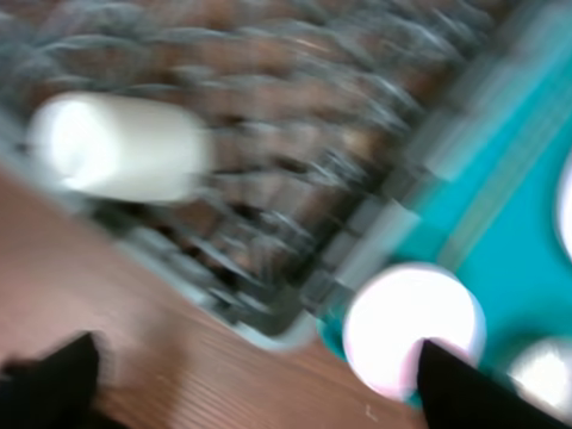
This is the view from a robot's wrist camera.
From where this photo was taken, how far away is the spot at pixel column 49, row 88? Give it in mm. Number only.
292

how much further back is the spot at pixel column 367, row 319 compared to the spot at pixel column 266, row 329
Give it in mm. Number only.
82

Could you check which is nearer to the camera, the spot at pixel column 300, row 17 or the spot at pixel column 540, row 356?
spot at pixel column 300, row 17

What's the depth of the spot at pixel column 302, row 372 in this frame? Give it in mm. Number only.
390

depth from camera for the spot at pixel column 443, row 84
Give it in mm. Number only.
342

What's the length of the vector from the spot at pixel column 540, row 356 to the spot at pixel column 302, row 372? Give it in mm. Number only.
260

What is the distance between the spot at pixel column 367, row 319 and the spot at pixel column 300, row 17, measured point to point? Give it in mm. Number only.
266

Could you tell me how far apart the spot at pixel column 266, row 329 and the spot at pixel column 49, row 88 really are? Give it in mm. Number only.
251

